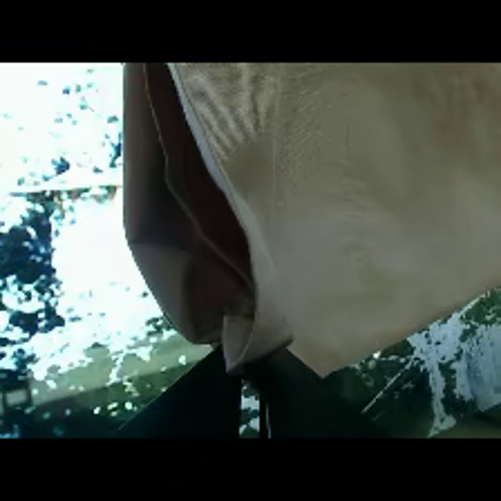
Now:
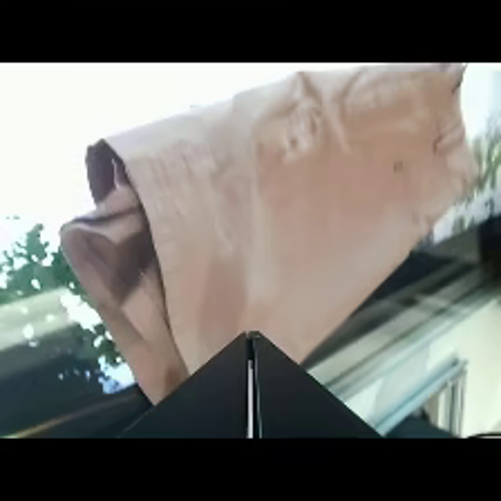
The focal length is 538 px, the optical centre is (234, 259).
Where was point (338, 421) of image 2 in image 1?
on the gripper
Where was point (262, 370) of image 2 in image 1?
on the gripper
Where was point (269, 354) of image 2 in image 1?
on the gripper
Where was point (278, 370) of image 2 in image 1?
on the gripper
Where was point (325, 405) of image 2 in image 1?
on the gripper
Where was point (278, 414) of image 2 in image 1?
on the gripper
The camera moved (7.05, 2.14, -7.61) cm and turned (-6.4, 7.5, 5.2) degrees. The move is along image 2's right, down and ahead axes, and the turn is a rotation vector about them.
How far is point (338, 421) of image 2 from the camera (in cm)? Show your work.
Same point in image 1: it moves with the camera, so can't triangulate
Depth ≈ 11.1 cm
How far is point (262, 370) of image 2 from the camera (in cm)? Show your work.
Same point in image 1: it moves with the camera, so can't triangulate
Depth ≈ 14.0 cm
